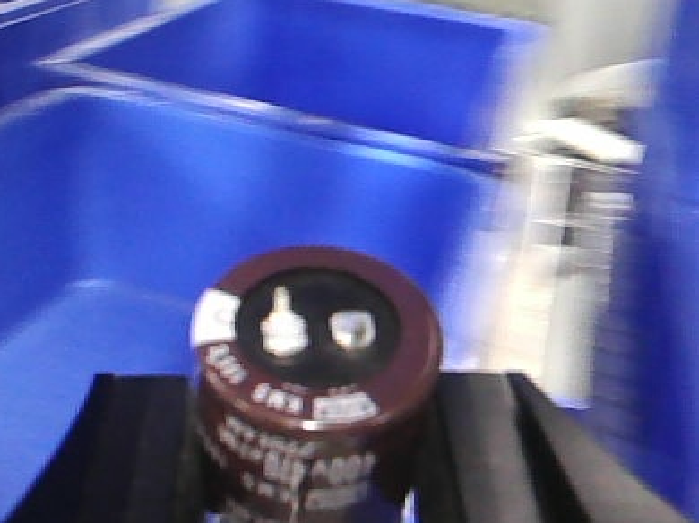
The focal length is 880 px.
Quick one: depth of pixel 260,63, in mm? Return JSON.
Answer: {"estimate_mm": 1023}
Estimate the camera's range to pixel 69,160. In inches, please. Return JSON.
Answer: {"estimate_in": 23.7}
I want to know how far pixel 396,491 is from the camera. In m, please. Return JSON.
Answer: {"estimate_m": 0.108}
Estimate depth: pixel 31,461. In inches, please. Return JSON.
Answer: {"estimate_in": 20.3}
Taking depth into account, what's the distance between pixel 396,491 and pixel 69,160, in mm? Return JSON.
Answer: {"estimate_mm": 540}
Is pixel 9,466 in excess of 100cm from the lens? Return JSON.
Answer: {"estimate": false}
